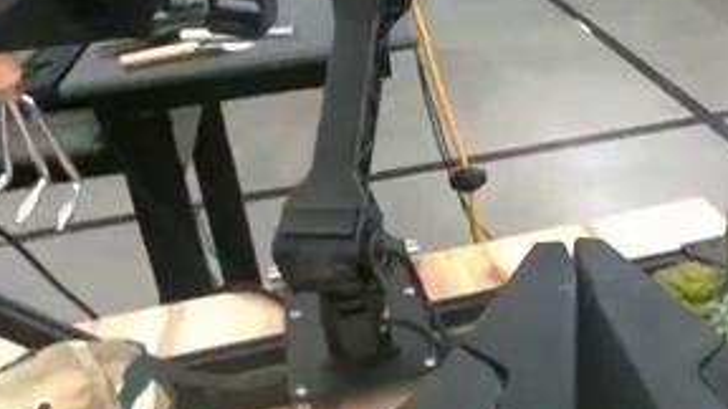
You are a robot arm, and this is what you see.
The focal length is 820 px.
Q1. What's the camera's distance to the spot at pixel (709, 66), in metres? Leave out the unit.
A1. 3.39

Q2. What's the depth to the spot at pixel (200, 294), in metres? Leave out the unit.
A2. 1.27

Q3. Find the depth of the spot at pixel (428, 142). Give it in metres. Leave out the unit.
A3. 3.16

